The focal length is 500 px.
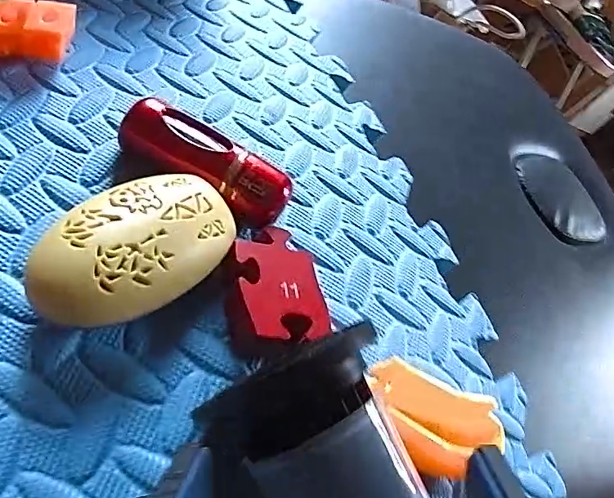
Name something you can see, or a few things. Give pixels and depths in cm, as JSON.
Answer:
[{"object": "dark cylindrical nozzle", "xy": [334, 469], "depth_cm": 11.9}]

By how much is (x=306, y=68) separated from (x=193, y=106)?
0.322 feet

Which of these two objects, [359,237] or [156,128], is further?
[359,237]

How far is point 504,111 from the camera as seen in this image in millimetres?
495

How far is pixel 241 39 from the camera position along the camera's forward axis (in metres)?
0.286

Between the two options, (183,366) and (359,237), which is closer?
(183,366)

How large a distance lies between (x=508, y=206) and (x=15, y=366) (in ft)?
1.124

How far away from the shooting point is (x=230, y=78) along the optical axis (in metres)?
0.259

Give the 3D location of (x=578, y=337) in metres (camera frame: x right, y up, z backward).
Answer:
(0.197, -0.060, -0.323)

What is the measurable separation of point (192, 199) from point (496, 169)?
0.300 meters

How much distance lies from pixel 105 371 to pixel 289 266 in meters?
0.076

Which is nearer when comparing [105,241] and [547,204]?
[105,241]

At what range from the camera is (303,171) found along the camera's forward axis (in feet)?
0.804

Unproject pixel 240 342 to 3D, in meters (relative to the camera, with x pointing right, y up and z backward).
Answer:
(-0.023, -0.032, -0.171)

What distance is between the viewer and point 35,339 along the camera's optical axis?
0.464 feet

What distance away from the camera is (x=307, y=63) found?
0.307 meters

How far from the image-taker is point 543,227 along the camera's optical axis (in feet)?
1.309

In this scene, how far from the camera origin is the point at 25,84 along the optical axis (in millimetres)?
193
